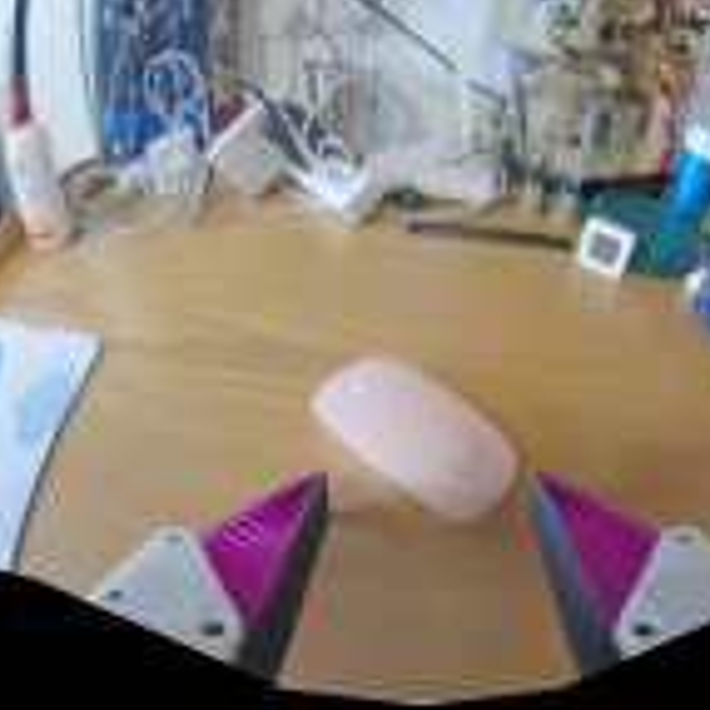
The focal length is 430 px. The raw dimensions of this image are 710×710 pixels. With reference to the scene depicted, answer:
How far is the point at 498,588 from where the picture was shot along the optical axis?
0.17m

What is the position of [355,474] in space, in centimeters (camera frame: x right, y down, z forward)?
(-0.1, 6.3, 22.5)

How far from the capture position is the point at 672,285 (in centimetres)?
32.9

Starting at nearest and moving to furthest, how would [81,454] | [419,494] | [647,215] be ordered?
[419,494] → [81,454] → [647,215]

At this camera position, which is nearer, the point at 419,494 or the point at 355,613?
the point at 355,613

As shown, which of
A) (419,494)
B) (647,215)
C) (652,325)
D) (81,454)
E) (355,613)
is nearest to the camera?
(355,613)

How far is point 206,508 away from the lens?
211 millimetres

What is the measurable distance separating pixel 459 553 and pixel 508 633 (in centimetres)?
4.8

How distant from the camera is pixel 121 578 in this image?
0.272 feet

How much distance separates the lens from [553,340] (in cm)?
28.9

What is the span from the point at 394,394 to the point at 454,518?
77 millimetres

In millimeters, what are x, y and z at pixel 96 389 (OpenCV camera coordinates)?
(-186, 29, 268)

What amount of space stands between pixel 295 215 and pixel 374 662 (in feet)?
1.26

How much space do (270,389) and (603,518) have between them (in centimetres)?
20.4

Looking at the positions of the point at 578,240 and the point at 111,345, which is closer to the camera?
the point at 111,345

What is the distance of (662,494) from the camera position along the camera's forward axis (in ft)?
0.64

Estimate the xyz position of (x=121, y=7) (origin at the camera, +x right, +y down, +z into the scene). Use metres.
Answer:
(-0.334, -0.425, 0.351)

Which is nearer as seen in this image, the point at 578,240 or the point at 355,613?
the point at 355,613

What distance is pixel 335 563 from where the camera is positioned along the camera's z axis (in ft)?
0.63

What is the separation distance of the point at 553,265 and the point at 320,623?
0.33 m

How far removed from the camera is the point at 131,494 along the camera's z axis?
0.706ft

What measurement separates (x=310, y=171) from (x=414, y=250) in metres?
0.14

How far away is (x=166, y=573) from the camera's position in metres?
0.09
